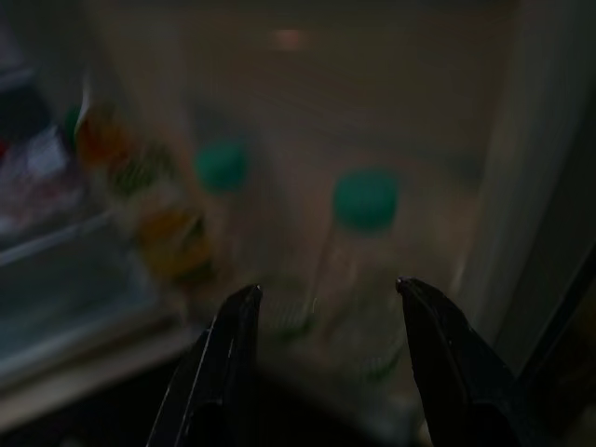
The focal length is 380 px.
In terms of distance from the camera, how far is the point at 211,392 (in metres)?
0.069

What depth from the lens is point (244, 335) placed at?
84mm

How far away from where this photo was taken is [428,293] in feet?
0.315

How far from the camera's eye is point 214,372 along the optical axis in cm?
7.3

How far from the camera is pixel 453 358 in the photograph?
7.5cm

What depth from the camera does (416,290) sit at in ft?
0.325

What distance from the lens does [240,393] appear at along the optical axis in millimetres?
76

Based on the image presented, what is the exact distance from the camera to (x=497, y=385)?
0.068m

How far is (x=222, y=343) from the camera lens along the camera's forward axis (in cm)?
8.0
